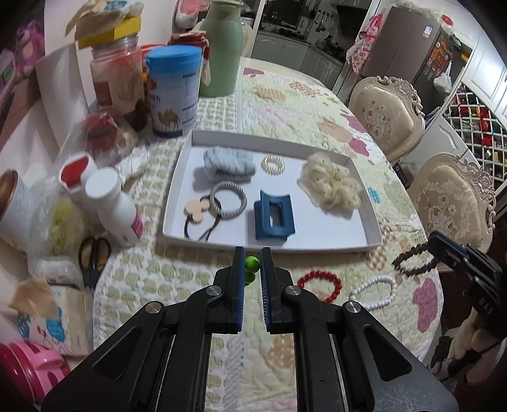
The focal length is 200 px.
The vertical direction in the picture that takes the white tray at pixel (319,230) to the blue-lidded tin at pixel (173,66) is up.
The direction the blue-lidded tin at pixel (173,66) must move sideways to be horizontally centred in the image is right.
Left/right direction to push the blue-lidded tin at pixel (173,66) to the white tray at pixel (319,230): right.
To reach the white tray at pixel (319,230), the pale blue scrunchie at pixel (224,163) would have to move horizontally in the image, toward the right.
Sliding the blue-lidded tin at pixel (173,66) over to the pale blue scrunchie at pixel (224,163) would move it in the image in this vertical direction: down.
